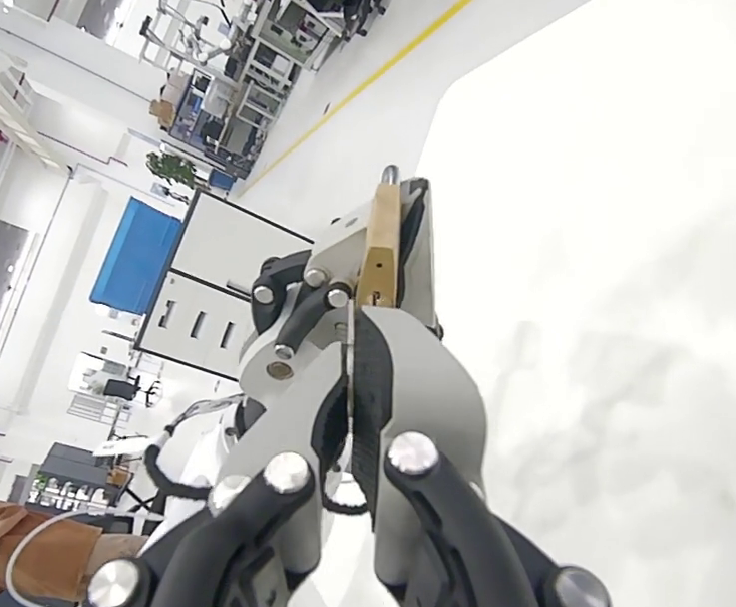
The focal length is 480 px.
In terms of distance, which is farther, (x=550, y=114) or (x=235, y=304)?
(x=235, y=304)

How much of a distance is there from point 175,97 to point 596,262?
5.66 meters

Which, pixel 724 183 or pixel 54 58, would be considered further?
pixel 54 58

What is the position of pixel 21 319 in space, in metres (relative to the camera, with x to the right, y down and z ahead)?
(-4.141, 0.160, 5.462)

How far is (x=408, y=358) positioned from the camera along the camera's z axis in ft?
0.33

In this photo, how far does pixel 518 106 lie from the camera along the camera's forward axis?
466 millimetres

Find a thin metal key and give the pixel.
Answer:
[351,381]

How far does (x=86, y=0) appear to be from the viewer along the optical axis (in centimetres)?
561.4

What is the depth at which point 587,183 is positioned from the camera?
0.36m

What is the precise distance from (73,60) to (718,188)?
19.318ft

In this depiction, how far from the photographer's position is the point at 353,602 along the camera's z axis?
0.42m

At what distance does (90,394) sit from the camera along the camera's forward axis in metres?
5.50

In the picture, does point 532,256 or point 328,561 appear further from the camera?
point 328,561

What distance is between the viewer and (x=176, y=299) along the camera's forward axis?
1.84 m

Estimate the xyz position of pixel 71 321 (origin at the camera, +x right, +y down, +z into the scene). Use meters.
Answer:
(-3.584, 0.190, 5.633)

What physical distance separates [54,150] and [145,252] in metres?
4.91

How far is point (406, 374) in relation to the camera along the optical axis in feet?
0.32

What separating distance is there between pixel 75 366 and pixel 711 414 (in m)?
6.59
